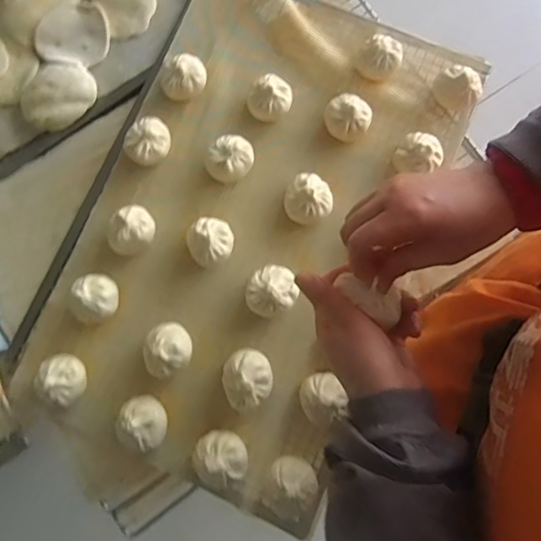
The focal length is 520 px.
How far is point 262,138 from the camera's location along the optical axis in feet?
2.022

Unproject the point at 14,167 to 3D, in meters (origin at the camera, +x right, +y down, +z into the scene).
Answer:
(-0.324, -0.131, 0.635)

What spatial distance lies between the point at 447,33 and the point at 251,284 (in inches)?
58.69

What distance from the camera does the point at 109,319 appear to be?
24.22 inches

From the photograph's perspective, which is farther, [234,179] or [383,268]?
[234,179]

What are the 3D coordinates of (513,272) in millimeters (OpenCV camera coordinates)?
(224, -1, 487)

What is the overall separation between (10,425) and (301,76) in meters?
0.541

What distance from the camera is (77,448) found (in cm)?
61.6

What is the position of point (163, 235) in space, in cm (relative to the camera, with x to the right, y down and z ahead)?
(-12.7, -4.4, 60.8)

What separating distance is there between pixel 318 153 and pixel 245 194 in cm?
10.5

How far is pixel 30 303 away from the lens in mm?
630

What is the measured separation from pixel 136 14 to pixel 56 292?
37.1 cm

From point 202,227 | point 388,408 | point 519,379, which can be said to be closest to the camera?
point 519,379

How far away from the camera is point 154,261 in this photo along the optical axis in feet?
1.988

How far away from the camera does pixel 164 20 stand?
0.643m

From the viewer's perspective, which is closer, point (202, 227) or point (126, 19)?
point (202, 227)

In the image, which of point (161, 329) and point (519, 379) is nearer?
point (519, 379)

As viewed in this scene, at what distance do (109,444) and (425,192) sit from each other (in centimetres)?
45.4

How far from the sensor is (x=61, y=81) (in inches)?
24.38

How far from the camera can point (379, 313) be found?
0.415m

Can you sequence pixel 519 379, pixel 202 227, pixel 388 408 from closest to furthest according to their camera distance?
pixel 519 379
pixel 388 408
pixel 202 227

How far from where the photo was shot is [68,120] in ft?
2.072

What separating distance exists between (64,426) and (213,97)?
42.7 centimetres
